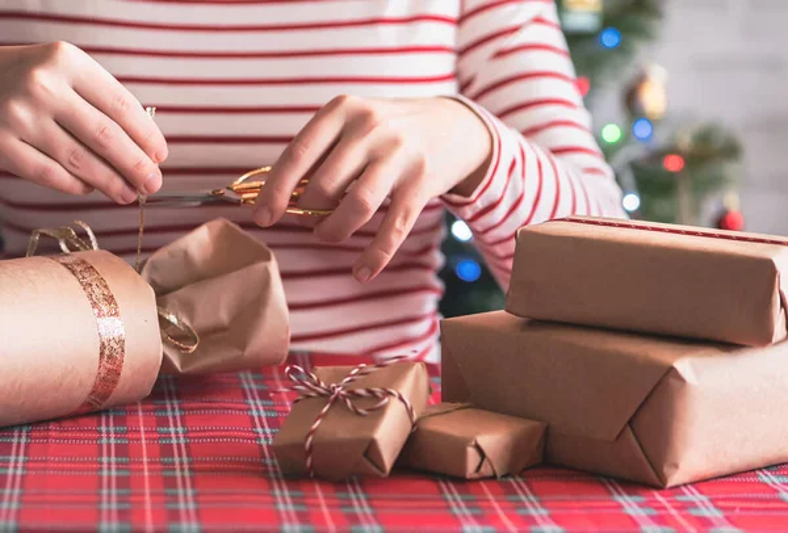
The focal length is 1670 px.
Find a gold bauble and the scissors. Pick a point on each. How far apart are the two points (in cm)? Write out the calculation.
Gold bauble: pixel (649, 93), depth ≈ 232.4 cm
Scissors: pixel (231, 193), depth ≈ 112.6 cm
Gap across the image ≈ 50.4 cm
Depth gap = 232.4 − 112.6 = 119.8 cm
Total distance = √(gap across the image² + depth gap²) = √(50.4² + 119.8²) = 130.0 cm
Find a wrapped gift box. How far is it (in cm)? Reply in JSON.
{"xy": [652, 278], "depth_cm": 96.4}
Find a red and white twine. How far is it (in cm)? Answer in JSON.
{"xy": [344, 395], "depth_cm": 96.1}
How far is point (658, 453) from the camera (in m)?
0.941
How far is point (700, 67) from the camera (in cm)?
287.2
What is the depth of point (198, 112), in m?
1.375
